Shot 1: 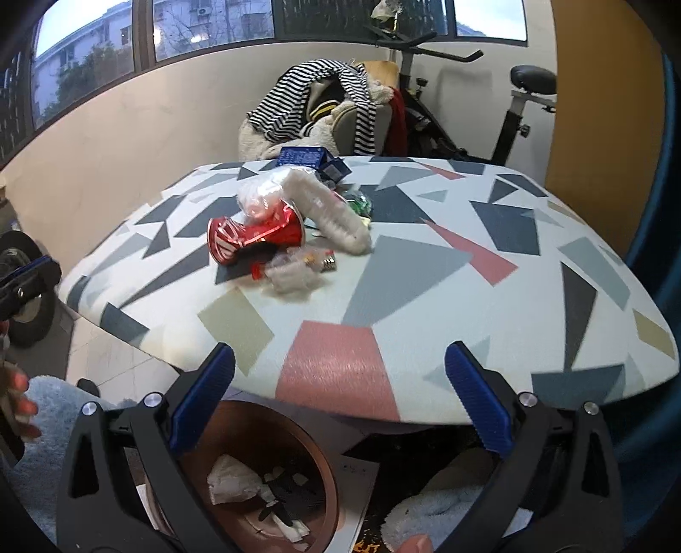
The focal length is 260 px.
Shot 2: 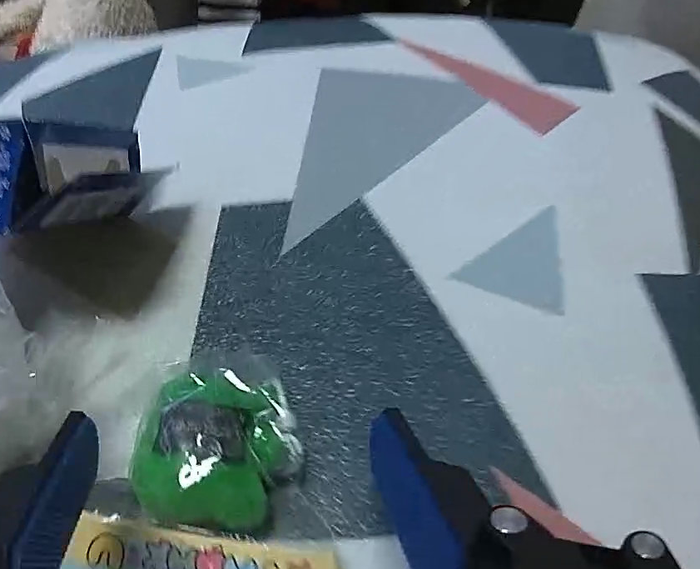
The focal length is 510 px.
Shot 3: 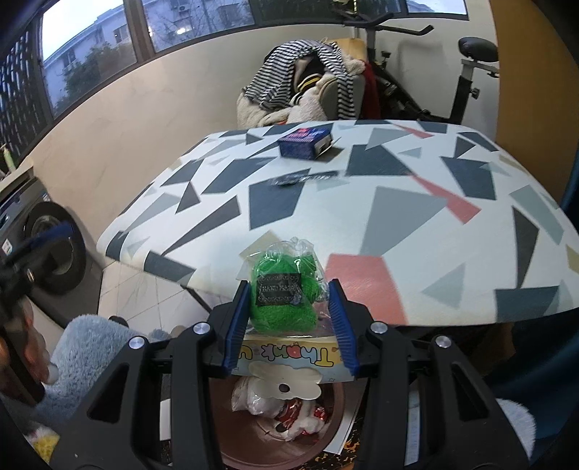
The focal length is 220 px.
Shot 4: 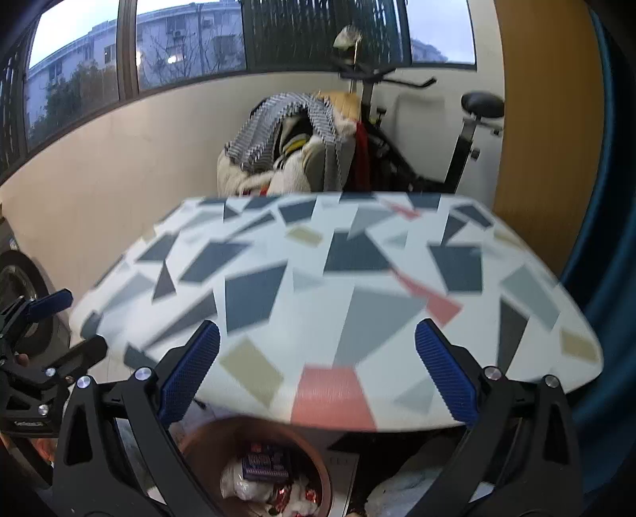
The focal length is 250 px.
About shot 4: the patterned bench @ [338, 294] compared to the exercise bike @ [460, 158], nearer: The patterned bench.
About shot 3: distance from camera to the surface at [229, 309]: 9.3 centimeters.
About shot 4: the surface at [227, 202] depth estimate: 70.8 centimeters.
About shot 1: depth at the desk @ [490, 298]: 20.5 centimeters.
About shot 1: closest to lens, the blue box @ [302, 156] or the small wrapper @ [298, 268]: The small wrapper.
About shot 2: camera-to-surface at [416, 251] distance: 20.1 centimeters.
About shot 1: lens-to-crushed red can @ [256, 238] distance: 23.3 centimeters.
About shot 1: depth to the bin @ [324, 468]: 23.1 centimeters.
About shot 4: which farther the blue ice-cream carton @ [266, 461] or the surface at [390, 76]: The surface at [390, 76].
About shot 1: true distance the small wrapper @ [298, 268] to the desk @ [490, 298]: 17.3 centimeters.
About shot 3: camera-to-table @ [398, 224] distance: 23.9 centimeters.
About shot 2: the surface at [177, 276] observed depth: 19.1 centimeters.
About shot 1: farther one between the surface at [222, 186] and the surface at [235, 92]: The surface at [235, 92].
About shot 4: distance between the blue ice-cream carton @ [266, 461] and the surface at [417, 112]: 161.1 centimeters.
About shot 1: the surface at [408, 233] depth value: 29.8 centimeters.
